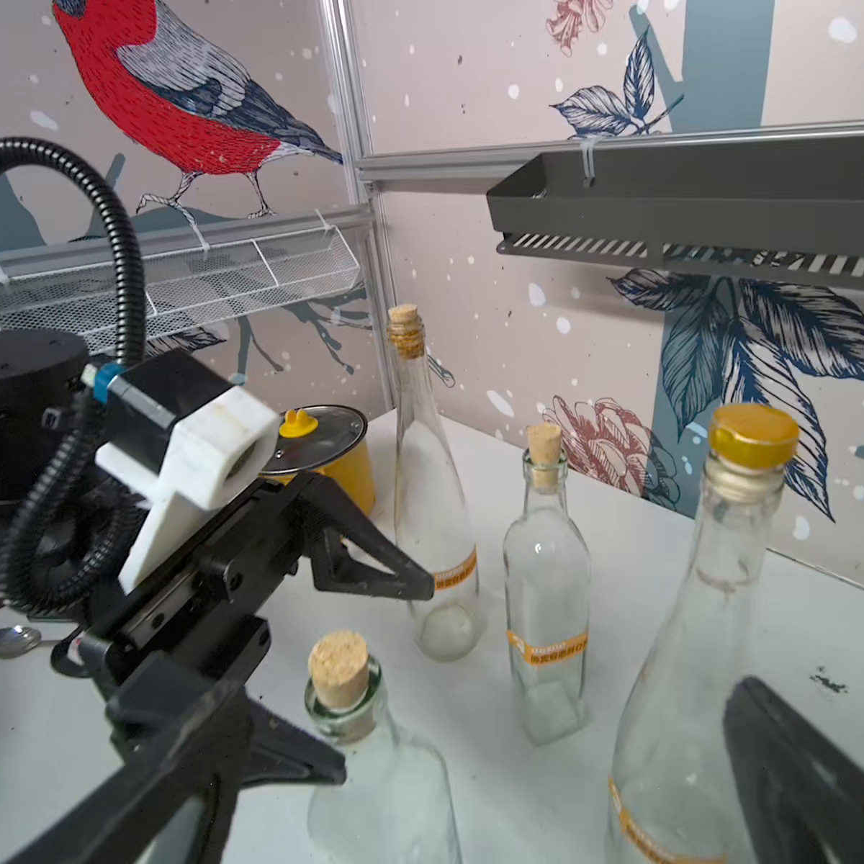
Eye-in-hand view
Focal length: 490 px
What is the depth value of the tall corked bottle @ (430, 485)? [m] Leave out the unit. 0.409
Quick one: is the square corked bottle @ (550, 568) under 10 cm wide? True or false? True.
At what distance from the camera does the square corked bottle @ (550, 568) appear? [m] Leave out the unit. 0.332
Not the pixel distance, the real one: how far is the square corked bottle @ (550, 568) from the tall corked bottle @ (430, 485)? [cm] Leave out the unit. 12.7
